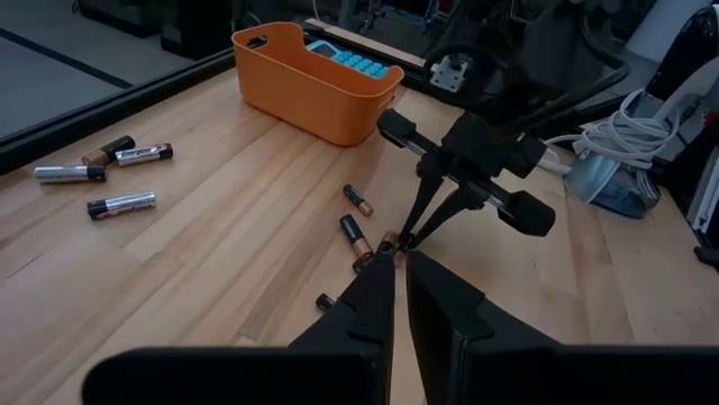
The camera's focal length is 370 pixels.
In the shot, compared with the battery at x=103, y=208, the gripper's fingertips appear lower.
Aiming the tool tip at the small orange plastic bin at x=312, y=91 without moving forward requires 6.8 centimeters left and 3.5 centimeters up.
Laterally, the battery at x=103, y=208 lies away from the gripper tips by 22.2 centimeters left.
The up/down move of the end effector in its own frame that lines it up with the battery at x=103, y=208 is 4.8 centimeters down.
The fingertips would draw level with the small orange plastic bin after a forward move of 34.5 centimeters.
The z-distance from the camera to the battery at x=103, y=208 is 29.4 centimeters.
